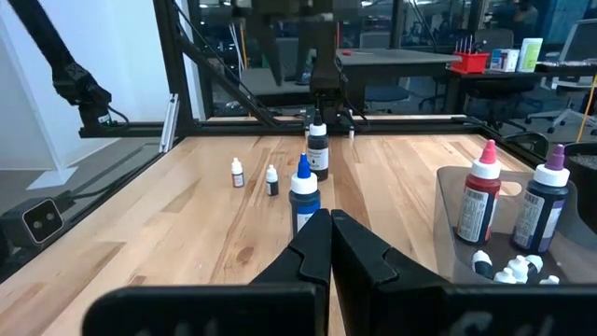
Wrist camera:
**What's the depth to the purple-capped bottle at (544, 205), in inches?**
12.2 in

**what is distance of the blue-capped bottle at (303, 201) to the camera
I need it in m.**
0.315 m

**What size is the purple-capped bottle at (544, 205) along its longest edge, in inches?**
4.7 in

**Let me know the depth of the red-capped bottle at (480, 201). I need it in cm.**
33.2 cm

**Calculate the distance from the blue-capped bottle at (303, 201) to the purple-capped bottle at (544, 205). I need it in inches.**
9.8 in

